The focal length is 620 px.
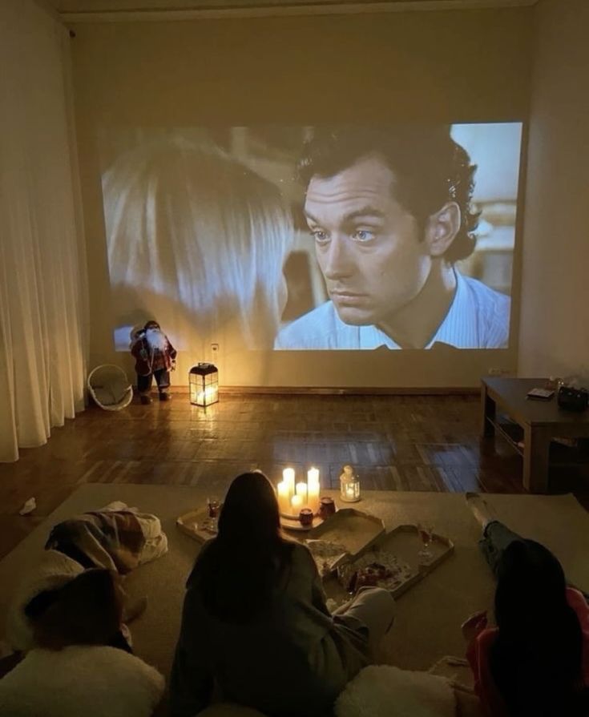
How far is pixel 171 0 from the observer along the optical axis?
4.57 m

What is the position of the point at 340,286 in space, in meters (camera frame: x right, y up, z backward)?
(0.37, 0.58, -5.05)

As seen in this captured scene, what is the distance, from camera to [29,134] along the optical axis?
4.04 m

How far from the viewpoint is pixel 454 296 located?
16.5ft

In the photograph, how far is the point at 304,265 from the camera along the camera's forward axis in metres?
5.07

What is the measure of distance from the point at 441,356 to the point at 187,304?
2150 millimetres

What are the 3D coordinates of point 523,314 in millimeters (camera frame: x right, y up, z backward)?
(1832, 352, -4984)

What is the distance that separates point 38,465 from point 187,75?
10.4 feet

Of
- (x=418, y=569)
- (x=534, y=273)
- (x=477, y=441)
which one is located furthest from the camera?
(x=534, y=273)

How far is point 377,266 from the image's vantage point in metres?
4.96

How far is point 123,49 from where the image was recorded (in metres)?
4.86

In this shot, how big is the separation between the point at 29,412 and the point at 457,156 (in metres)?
3.63

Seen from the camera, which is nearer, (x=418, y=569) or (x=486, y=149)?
(x=418, y=569)

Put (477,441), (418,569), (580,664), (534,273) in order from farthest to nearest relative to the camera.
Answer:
(534,273) → (477,441) → (418,569) → (580,664)

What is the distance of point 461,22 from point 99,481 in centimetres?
414

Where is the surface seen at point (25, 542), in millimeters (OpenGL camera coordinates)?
(-1155, -791, -2676)

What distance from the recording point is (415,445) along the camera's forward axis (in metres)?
3.89

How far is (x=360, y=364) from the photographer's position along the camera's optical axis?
5.20 m

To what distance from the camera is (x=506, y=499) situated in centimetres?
308

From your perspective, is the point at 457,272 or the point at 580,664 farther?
the point at 457,272

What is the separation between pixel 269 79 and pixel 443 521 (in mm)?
3645

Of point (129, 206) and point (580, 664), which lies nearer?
point (580, 664)

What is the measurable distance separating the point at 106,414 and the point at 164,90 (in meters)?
2.57
